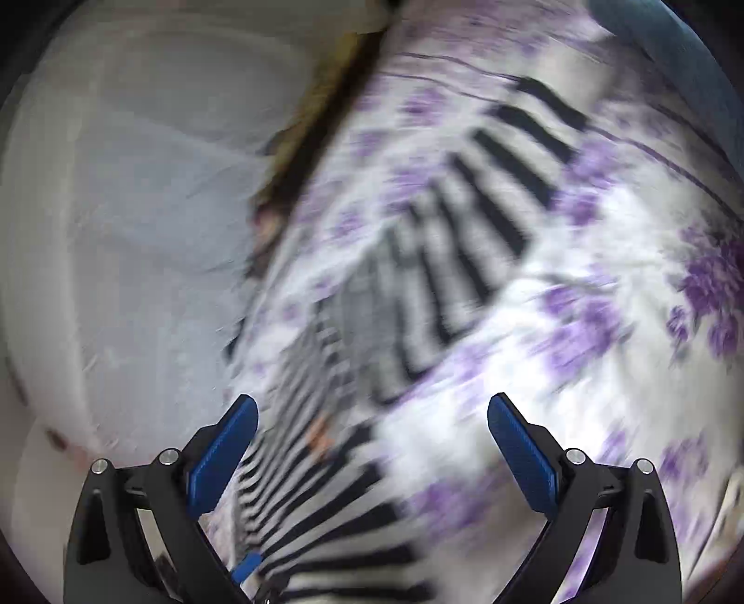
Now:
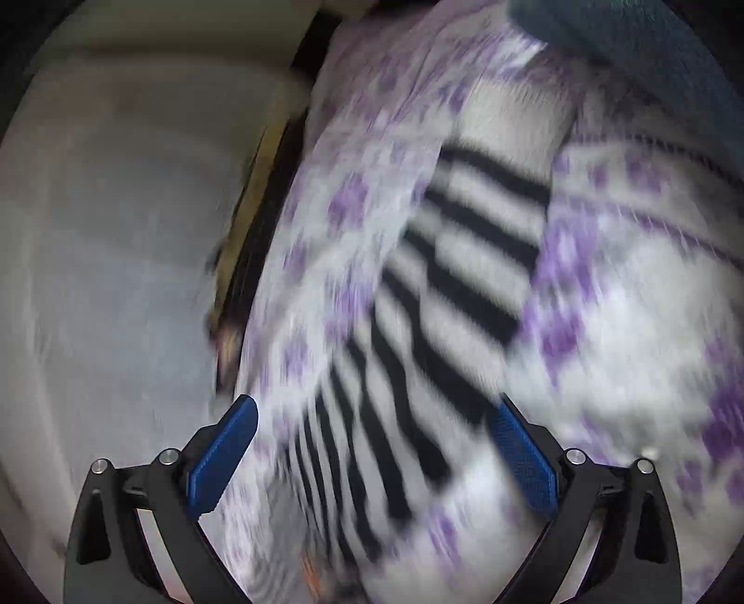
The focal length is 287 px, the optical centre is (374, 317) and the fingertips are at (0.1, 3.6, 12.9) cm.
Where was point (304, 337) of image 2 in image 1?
[361, 207]
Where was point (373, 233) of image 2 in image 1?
[444, 130]
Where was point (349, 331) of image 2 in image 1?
[407, 203]
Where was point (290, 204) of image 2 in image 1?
[363, 101]
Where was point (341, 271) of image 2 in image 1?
[407, 157]
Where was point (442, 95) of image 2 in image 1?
[518, 43]
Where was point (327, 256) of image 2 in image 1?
[395, 145]
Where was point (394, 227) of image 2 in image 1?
[465, 126]
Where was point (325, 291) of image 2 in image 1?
[389, 170]
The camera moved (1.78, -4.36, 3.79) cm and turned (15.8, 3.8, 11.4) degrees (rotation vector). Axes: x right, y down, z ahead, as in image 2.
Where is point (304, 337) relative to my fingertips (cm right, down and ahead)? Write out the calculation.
In image 1: (361, 207)
Lens distortion: too large to triangulate
Depth ≈ 26.0 cm
Right of the camera ≈ -6.5 cm
Down from the camera ≈ 1.9 cm
From the fingertips = (right, down, depth) − fingertips = (-6.5, 1.9, 26.0) − (0.1, 3.6, 12.9) = (-6.6, -1.7, 13.1) cm
If I closed now, would that point be between the fingertips? no
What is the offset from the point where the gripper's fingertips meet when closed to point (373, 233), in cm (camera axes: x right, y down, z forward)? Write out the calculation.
In image 1: (444, 130)
Lens distortion: too large to triangulate
Depth ≈ 20.0 cm
Right of the camera ≈ 0.0 cm
Down from the camera ≈ -6.0 cm
From the fingertips = (right, down, depth) − fingertips = (0.0, -6.0, 20.0) − (0.1, 3.6, 12.9) = (-0.1, -9.6, 7.1) cm
If I closed now, would that point be between the fingertips? no
